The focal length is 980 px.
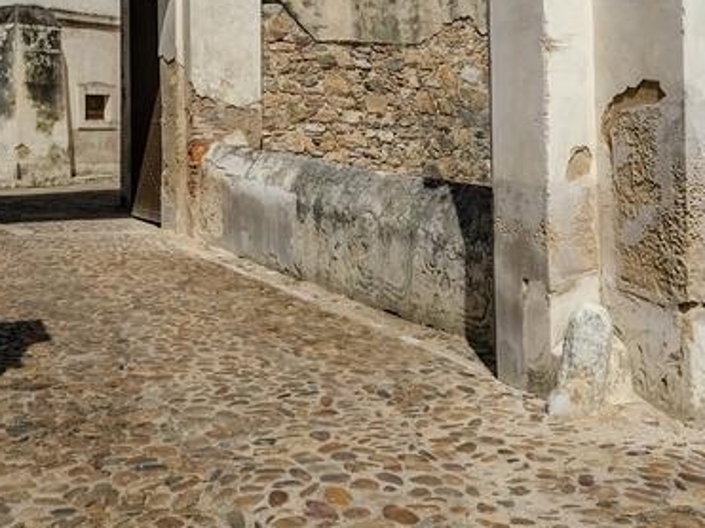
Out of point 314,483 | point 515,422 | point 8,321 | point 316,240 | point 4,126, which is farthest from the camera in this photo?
point 4,126

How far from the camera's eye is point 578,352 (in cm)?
493

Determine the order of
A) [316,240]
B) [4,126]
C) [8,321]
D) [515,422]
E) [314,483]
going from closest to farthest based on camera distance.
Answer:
[314,483] < [515,422] < [8,321] < [316,240] < [4,126]

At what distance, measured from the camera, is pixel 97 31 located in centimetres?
2064

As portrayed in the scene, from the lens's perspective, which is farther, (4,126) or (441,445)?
(4,126)

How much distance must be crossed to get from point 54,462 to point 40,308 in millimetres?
2999

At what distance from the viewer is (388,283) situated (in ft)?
23.1

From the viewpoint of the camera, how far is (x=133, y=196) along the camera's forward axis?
481 inches

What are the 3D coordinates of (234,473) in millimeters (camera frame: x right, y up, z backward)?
(-492, -830, -4102)

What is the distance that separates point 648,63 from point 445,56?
8.38m

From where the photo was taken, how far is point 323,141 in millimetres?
11707

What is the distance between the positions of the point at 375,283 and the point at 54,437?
10.4 feet

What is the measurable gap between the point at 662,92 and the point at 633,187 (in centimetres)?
50

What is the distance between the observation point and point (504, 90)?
5146 mm

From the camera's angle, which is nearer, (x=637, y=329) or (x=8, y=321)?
(x=637, y=329)

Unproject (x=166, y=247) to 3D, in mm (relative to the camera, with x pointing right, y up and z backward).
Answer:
(-1882, 180, -9730)

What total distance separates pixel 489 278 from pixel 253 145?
17.1 feet

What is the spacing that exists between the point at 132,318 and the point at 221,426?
7.55 ft

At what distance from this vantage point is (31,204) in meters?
14.1

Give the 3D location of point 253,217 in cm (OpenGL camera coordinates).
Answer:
(-95, 46, -916)

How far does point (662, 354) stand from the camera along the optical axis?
4.83 meters

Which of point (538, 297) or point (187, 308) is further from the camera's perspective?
point (187, 308)

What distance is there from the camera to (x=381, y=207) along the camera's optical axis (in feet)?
23.6
